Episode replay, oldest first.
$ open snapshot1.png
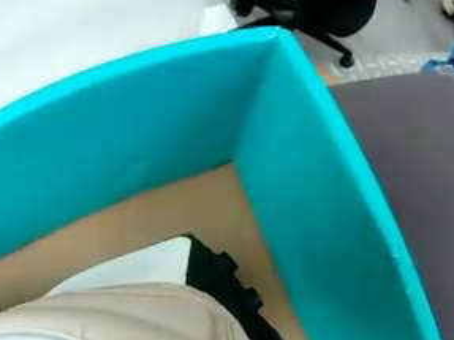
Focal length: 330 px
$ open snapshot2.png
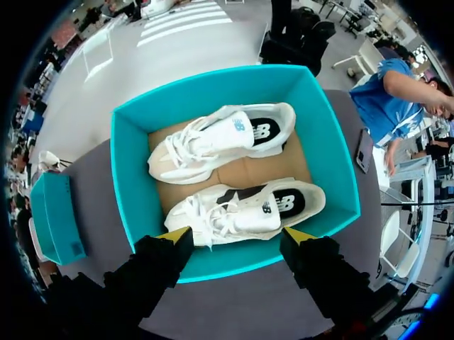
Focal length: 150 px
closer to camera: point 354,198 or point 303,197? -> point 354,198
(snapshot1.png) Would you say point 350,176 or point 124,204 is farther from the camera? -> point 124,204
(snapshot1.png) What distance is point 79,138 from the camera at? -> about 5.4 in
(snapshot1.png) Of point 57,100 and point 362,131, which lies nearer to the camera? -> point 57,100
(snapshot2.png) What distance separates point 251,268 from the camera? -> about 6.8 in
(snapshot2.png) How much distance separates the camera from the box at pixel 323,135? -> about 9.8 in
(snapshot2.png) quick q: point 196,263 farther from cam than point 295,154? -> no
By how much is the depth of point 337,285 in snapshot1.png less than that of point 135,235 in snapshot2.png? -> 1.1 in
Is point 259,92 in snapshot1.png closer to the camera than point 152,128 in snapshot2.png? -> yes
